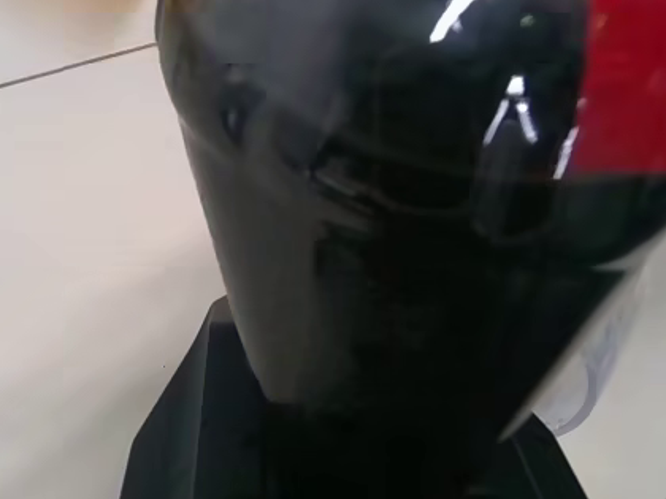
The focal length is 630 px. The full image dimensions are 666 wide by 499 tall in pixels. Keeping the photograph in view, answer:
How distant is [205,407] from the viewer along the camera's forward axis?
6.3 cm

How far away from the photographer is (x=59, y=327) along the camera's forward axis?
17.6 cm

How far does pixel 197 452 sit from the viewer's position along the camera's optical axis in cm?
5.9

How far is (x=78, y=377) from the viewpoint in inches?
6.55

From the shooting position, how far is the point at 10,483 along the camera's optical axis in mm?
143

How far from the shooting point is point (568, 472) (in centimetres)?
6.9

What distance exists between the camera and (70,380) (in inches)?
6.49

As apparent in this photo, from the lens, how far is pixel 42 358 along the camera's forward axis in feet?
0.548

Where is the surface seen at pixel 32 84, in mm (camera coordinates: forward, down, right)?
(253, -70, -128)

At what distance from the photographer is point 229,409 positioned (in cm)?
6.4
